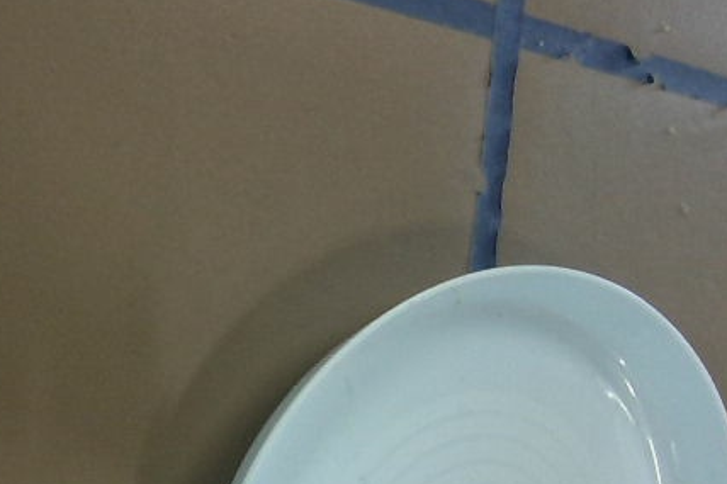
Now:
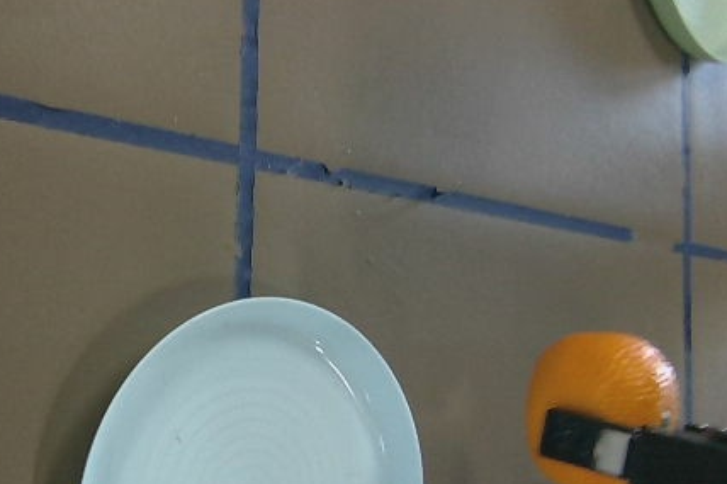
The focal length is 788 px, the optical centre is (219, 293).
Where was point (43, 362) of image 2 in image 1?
[156, 355]
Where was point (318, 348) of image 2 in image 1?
[596, 350]
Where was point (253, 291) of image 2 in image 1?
[501, 251]
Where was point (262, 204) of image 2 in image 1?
[525, 108]
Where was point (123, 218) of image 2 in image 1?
[300, 118]
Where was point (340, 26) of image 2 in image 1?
out of view
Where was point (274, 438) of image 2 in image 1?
out of view
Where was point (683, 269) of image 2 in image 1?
out of view
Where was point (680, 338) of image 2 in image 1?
out of view
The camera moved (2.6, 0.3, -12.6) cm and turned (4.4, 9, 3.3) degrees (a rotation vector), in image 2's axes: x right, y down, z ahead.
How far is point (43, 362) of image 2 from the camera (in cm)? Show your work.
Match in image 1: (156, 355)
Lens distortion: small
Corrected for the turn = (156, 355) rotated by (-4.4, -9, -3.3) degrees = (33, 426)
Disparity in y = 426 - 362 = 64 px
Pixels from centre = 426 - 293 = 133 px
Depth = (focal length × move down - pixels from centre × move ahead) / disparity = (788 × 0.3 - 133 × (-12.6)) / 64 = (236.4 - (-1675.8)) / 64 = 1912.2 / 64 = 29.9 cm
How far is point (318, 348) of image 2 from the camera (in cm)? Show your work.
Match in image 1: (596, 350)
Lens distortion: small
Corrected for the turn = (596, 350) rotated by (-4.4, -9, -3.3) degrees = (460, 389)
Disparity in x = 460 - 318 = 142 px
Pixels from centre = 460 - 219 = 241 px
Depth = (focal length × move right - pixels from centre × move ahead) / disparity = (788 × 2.6 - 241 × (-12.6)) / 142 = (2048.8 - (-3036.6)) / 142 = 5085.4 / 142 = 35.8 cm
